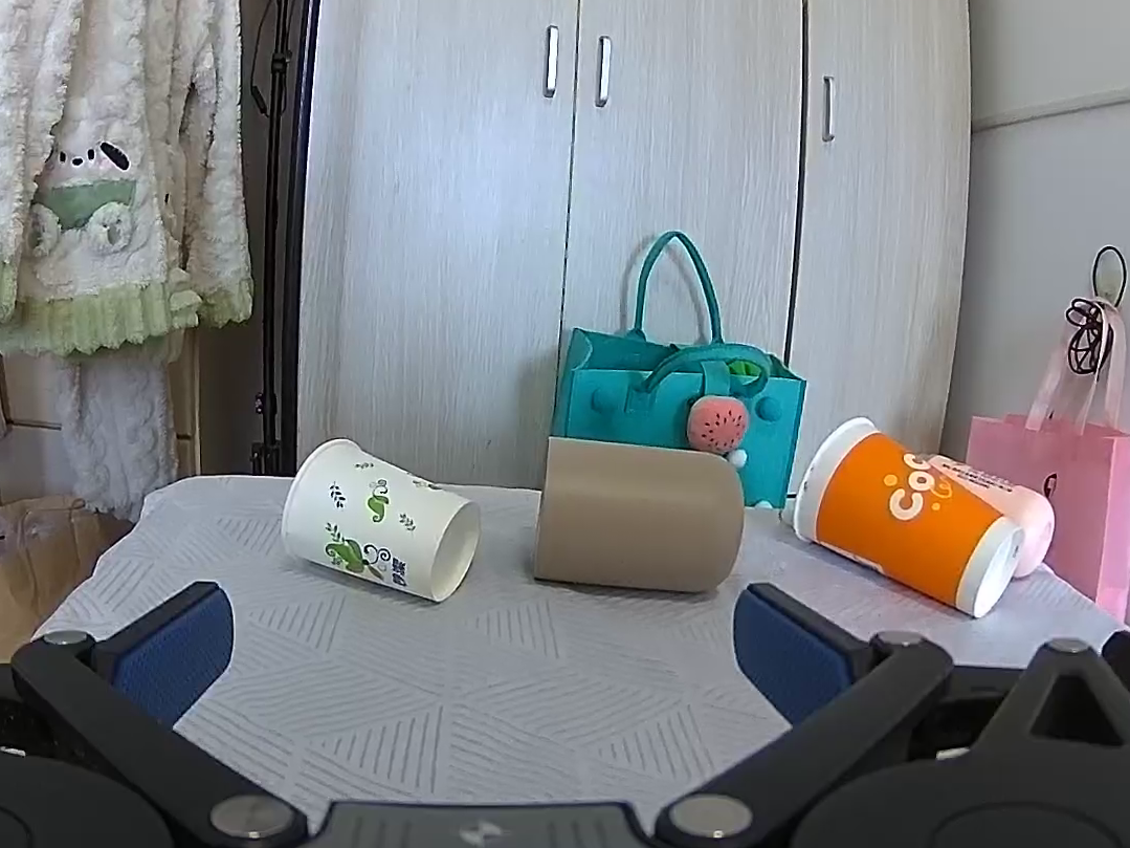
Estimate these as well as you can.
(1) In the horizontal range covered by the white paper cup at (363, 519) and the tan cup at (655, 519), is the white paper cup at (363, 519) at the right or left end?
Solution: left
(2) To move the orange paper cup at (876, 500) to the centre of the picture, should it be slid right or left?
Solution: left
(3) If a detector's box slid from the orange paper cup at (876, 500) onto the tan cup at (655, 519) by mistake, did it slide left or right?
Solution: left
